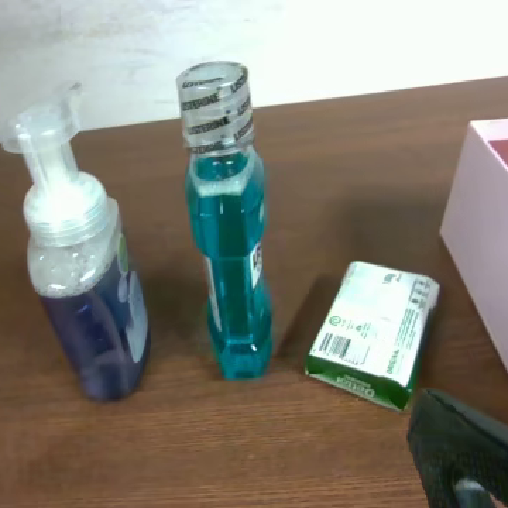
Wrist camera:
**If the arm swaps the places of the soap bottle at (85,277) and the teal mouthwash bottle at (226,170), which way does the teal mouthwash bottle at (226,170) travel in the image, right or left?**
Left

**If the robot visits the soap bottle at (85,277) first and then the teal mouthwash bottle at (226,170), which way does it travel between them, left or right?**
Right

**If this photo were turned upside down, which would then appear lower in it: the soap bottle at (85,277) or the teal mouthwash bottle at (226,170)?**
The teal mouthwash bottle

